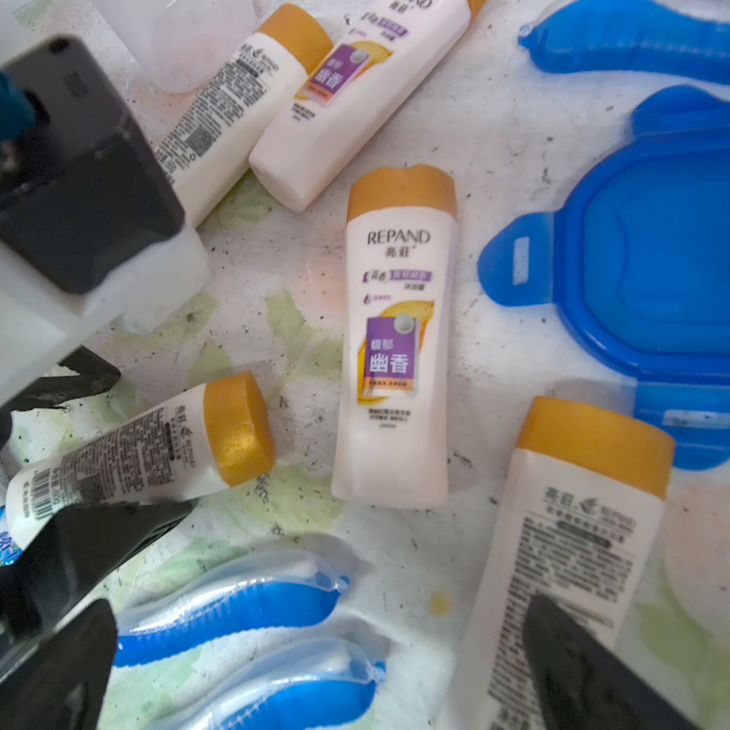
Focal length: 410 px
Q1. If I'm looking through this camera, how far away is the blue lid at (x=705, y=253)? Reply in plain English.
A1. The camera's distance to the blue lid at (x=705, y=253) comes out to 14 cm.

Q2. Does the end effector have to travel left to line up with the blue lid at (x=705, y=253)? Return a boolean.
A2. false

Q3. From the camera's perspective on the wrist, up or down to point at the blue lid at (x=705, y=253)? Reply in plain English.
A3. As shown by the wrist cam, the gripper reaches the blue lid at (x=705, y=253) in aim by moving up.

